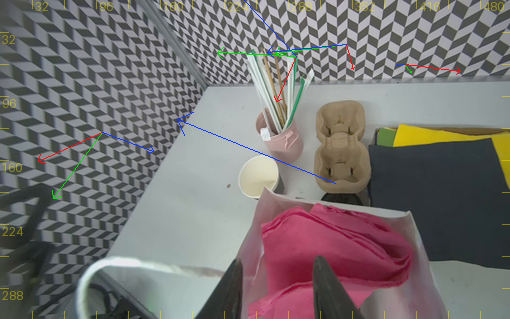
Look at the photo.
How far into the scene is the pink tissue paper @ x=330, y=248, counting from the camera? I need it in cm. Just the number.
13.3

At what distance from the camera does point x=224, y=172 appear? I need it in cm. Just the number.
54.0

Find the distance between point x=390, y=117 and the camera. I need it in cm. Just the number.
43.4

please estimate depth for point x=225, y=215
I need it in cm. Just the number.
47.2

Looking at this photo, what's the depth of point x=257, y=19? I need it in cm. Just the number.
48.7

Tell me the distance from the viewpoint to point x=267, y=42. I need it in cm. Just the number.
52.9

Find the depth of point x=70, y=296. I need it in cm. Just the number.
51.5

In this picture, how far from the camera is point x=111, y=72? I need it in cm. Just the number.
52.6

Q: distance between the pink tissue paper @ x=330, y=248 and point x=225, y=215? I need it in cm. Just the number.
38.2

